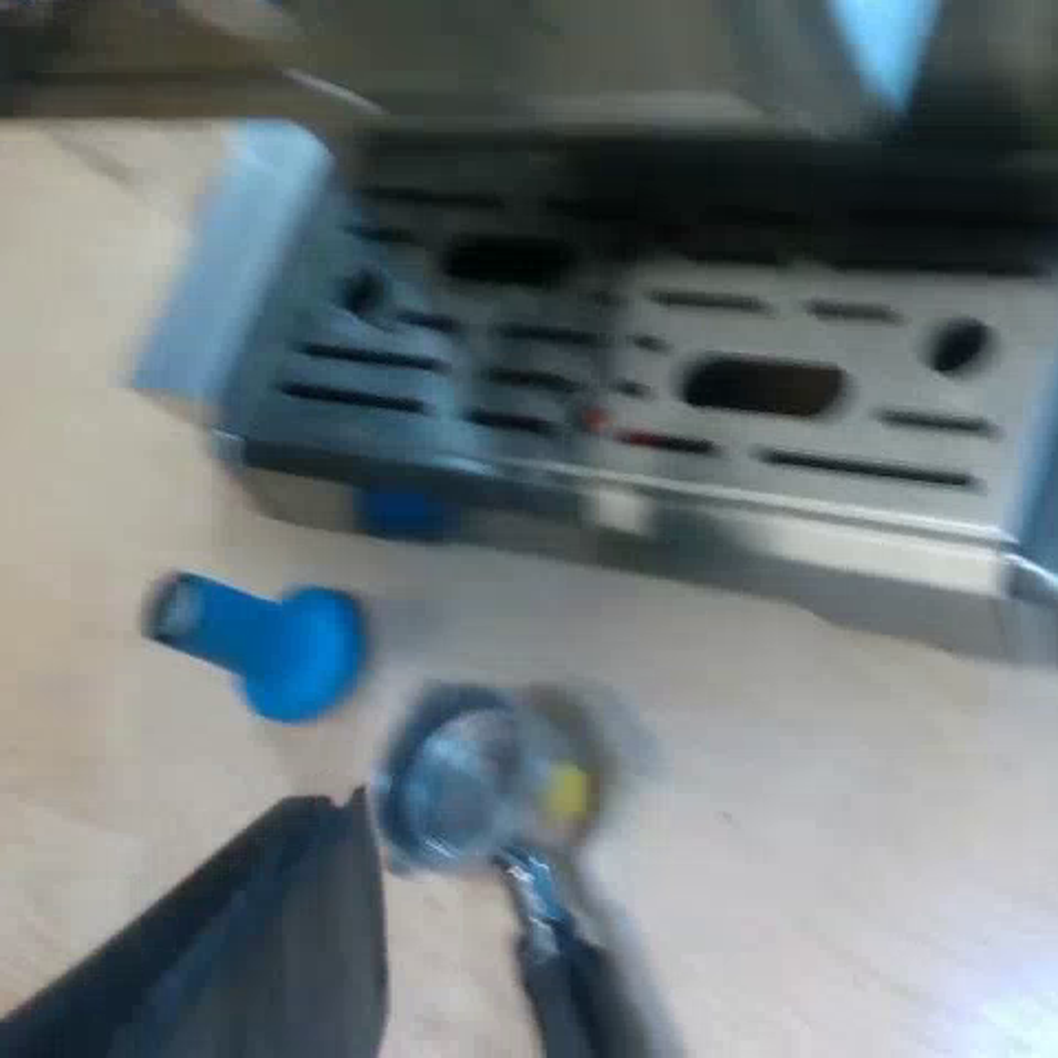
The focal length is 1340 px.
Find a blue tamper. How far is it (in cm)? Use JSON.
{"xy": [265, 640], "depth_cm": 45.9}
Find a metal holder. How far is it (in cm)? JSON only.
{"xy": [474, 783], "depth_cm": 41.9}
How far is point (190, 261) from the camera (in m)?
0.524
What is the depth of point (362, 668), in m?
0.483
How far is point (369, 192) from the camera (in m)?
0.489
